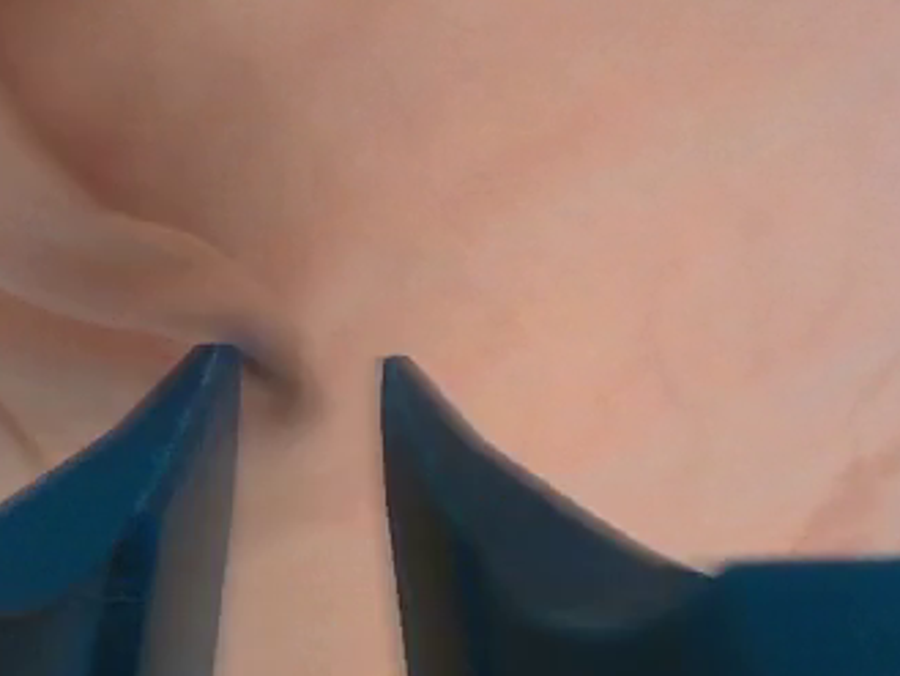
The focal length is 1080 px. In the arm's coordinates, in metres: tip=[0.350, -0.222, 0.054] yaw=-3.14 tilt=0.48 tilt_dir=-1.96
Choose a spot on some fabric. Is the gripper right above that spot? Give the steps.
Fabric: pixel (633, 1)
Where the gripper would land: (260, 259)
Offset right in the picture ≈ 0.062 m
Offset up in the picture ≈ 0.042 m
Picture right, in the arm's axes = (cos(yaw), sin(yaw)) = (cos(-3.14), sin(-3.14)) = (-1.000, -0.002)
Picture up, in the arm's axes = (-sin(yaw), cos(yaw)) = (0.002, -1.000)
Move = offset right * picture right + offset up * picture up = 0.062 * (-1.000, -0.002) + 0.042 * (0.002, -1.000) = (-0.062, -0.042) m
New position = tip + move = (0.350, -0.222) + (-0.062, -0.042) = (0.288, -0.264) m
Length of the move = sqrt((-0.062)^2 + (-0.042)^2) = 0.075 m
Lined up (within 0.02 m)? 0.075 >= 0.02, so no
